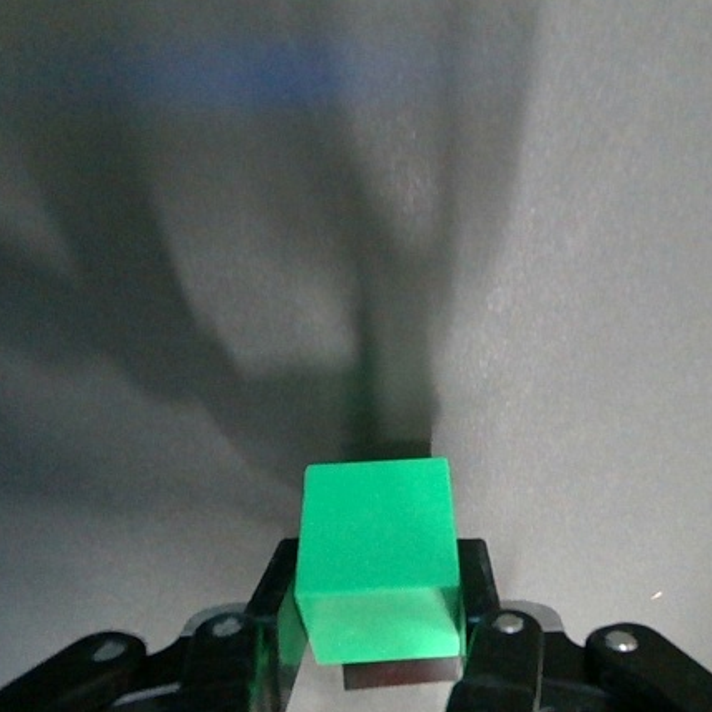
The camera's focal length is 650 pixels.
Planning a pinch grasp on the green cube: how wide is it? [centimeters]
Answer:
~3.3 cm
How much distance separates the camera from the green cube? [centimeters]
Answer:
~12.7 cm
